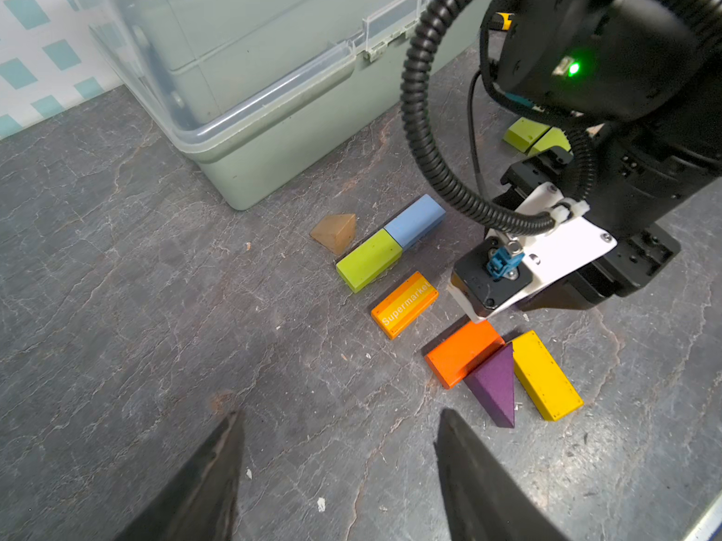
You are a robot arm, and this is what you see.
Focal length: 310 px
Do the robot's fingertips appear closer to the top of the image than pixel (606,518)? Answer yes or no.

Yes.

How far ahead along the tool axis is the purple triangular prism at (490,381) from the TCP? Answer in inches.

Looks like 4 in.

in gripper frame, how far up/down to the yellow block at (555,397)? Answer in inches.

For the arm to point straight at the yellow block at (555,397), its up/down shift in the end effector's frame is 4 in down.

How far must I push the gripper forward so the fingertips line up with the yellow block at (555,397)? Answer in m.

Estimated 0.11 m.

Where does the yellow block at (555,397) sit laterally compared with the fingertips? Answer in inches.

Roughly 7 in to the right for the yellow block at (555,397).

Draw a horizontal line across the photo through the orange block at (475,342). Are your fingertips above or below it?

The fingertips appear below the orange block at (475,342) in the photo.

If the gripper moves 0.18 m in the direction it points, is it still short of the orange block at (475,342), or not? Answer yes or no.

no

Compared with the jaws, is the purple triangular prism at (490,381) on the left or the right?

Looks like right.

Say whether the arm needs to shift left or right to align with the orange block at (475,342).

Right!

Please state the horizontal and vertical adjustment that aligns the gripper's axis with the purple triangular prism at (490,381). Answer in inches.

The alignment correction needed for the purple triangular prism at (490,381) in the end effector's frame is 5 in to the right and 4 in down.

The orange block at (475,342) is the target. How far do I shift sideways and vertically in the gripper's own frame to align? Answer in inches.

The in-plane displacement from the gripper axis to the orange block at (475,342) amounts to 4 in to the right and 4 in down.

